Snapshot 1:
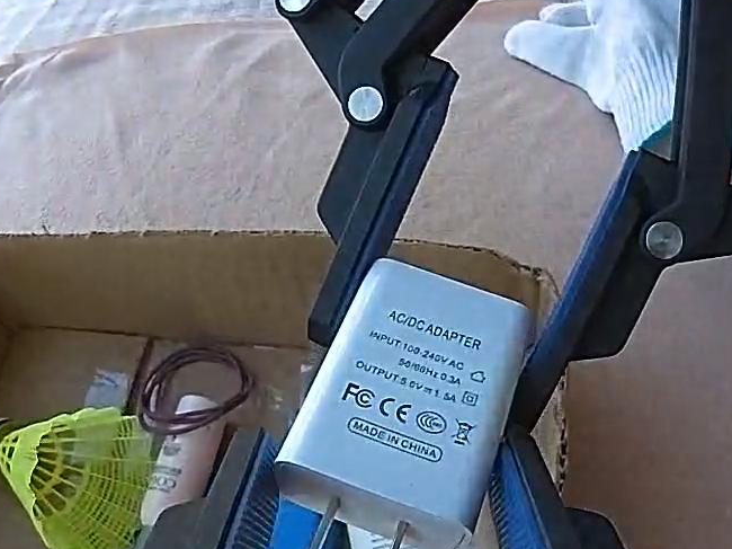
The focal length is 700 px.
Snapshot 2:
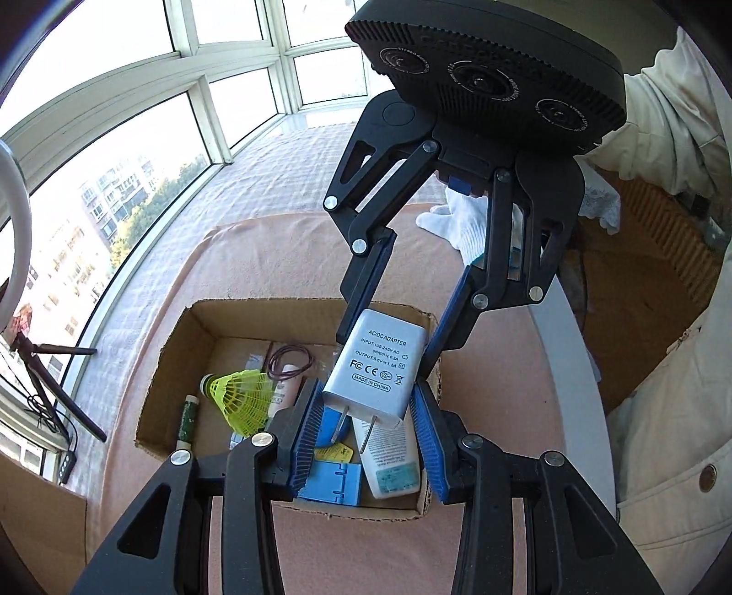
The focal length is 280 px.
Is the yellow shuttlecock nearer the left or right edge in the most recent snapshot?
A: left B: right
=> A
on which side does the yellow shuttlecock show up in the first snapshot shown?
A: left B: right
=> A
